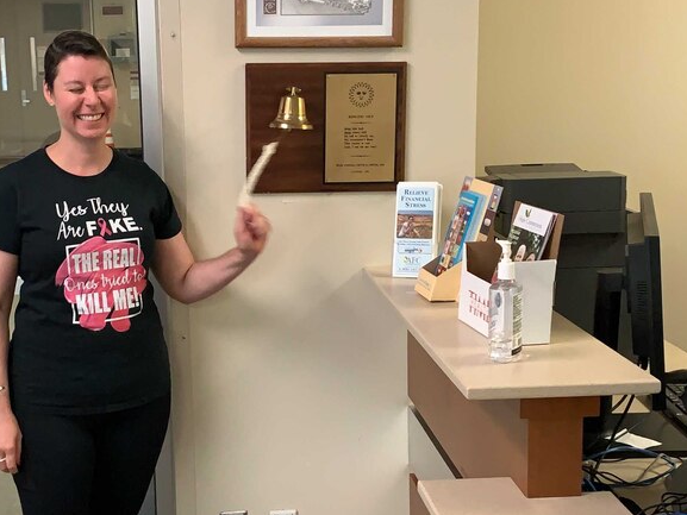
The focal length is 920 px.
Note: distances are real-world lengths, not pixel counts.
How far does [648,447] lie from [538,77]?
4.91 feet

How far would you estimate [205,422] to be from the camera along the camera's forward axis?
7.57 feet

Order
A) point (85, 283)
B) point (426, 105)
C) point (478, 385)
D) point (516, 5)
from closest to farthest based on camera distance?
point (478, 385) → point (85, 283) → point (426, 105) → point (516, 5)

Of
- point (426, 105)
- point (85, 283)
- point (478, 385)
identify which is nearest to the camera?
point (478, 385)

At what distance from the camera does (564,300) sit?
2.13 m

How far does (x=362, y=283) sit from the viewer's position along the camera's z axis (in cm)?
231

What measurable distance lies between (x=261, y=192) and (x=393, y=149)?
13.1 inches

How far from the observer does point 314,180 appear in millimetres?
2236

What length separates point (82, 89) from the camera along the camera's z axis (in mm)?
1851

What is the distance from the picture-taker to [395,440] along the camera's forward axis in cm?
239

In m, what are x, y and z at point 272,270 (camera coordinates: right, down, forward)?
(-0.18, 0.03, 2.28)

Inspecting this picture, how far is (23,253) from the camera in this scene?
6.15ft

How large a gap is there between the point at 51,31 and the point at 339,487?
1.38 metres

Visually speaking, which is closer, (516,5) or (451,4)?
(451,4)

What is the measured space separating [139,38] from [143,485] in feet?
3.55

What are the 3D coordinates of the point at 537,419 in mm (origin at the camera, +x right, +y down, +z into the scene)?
(325, 274, 1597)

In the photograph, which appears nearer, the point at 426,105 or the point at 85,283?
the point at 85,283

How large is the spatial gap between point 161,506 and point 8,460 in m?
0.70

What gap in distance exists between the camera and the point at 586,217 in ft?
6.96

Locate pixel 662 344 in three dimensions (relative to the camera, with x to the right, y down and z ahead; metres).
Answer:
(0.62, 0.17, 1.89)

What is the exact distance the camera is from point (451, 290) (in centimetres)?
195

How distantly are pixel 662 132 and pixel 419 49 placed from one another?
4.45 feet
